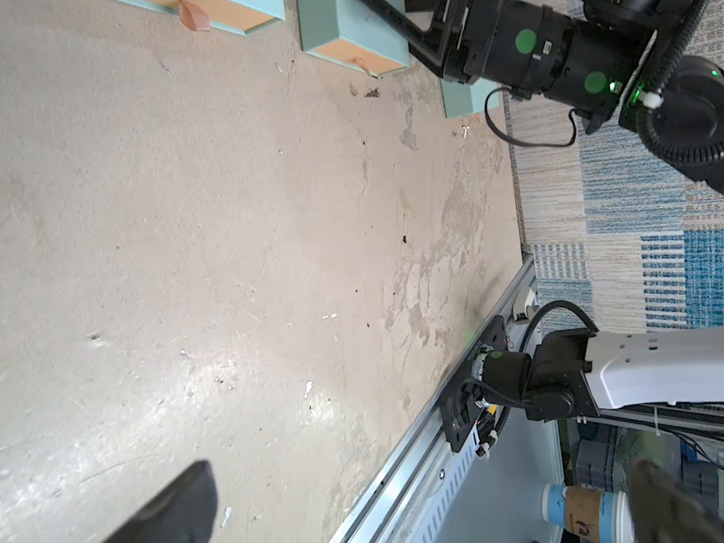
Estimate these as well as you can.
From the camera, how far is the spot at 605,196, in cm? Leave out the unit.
60.5
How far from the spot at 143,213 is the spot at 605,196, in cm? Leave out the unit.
63.0
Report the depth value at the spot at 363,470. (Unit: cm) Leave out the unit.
35.1
